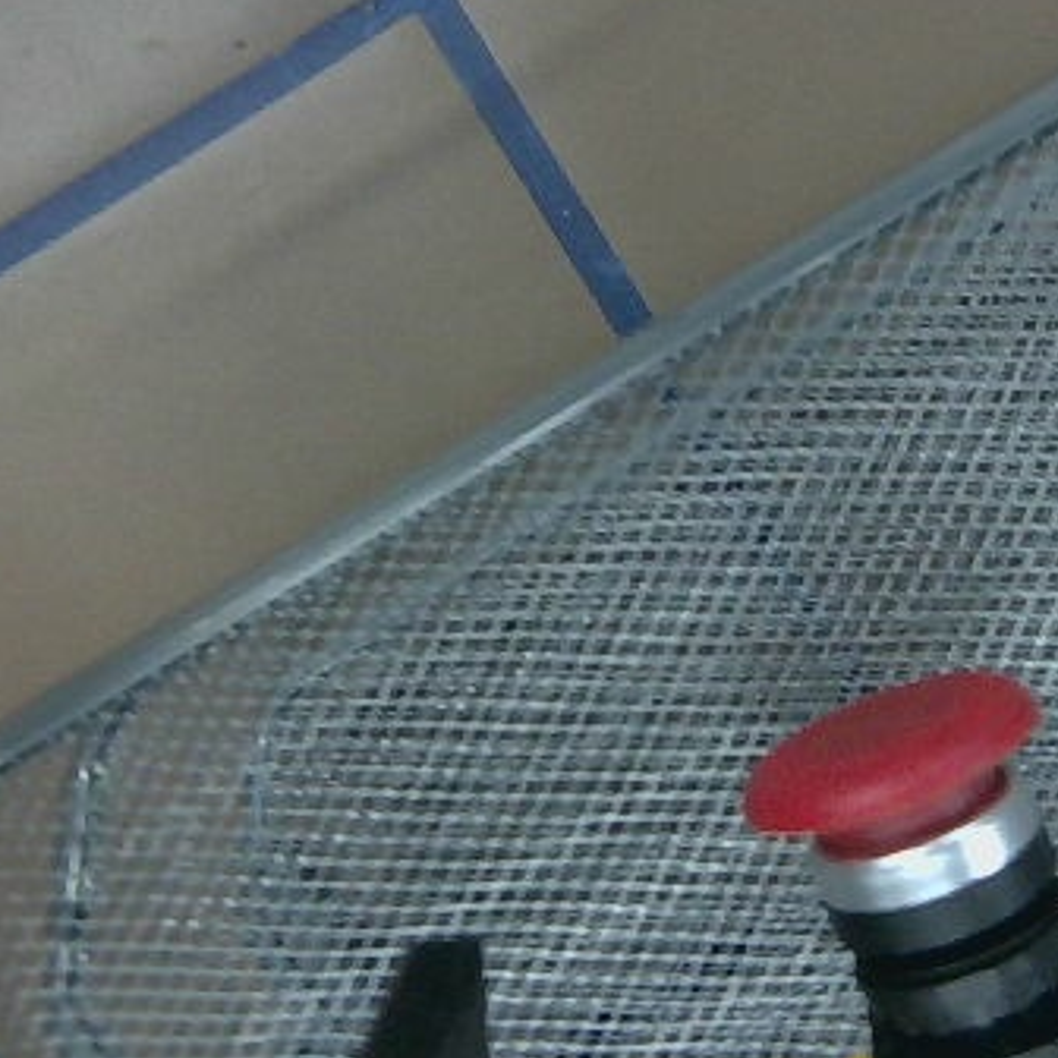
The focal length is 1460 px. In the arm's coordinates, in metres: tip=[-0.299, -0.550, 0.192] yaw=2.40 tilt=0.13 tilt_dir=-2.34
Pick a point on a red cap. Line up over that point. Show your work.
Red cap: at (892, 769)
Going straight down, the gripper lands at: (805, 815)
Gap right in the image: about 0.015 m
Gap up in the image: about 0.008 m
Image right, in the arm's axes = (cos(yaw), sin(yaw)) = (cos(2.40), sin(2.40)) = (-0.737, 0.675)
Image up, in the arm's axes = (-sin(yaw), cos(yaw)) = (-0.675, -0.737)
Move = gap right * image right + gap up * image up = 0.015 * (-0.737, 0.675) + 0.008 * (-0.675, -0.737) = (-0.016, 0.004) m
Goal = tip + move = (-0.299, -0.550) + (-0.016, 0.004) = (-0.315, -0.546) m
Distance to move = sqrt((-0.016)^2 + 0.004^2) = 0.016 m
Lined up before the move (within 0.02 m)? 0.016 < 0.02, so yes
